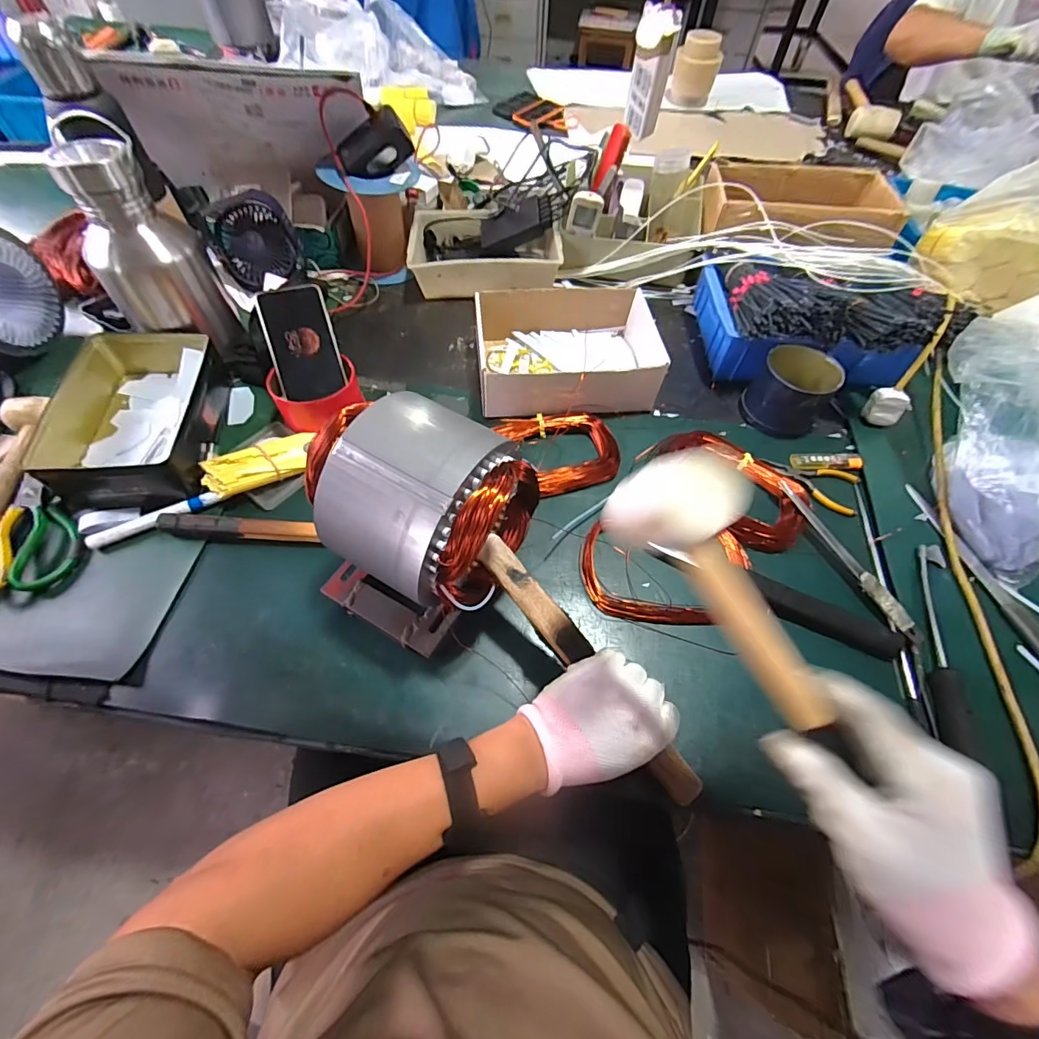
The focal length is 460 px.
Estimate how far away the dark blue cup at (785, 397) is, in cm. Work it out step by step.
Endpoints: (821, 351), (765, 434)
True span ≈ 13.4 cm
Apparent span = √((821 − 765)² + (434 − 351)²) = 100 px
Distance = focal length × true span ÷ apparent span = 460 × 13.4 ÷ 100 = 61.6 cm
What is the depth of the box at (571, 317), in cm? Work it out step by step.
Endpoints: (477, 352), (668, 353)
True span ≈ 26.8 cm
Apparent span = √((668 − 477)² + (353 − 352)²) = 191 px
Distance = focal length × true span ÷ apparent span = 460 × 26.8 ÷ 191 = 64.5 cm
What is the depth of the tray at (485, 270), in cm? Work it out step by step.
Endpoints: (407, 255), (562, 255)
True span ≈ 26.0 cm
Apparent span = 562 − 407 = 155 px
Distance = focal length × true span ÷ apparent span = 460 × 26.0 ÷ 155 = 77.2 cm
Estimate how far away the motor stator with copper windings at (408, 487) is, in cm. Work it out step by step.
Endpoints: (315, 437), (518, 549)
True span ≈ 19.5 cm
Apparent span = √((518 − 315)² + (549 − 437)²) = 232 px
Distance = focal length × true span ÷ apparent span = 460 × 19.5 ÷ 232 = 38.7 cm
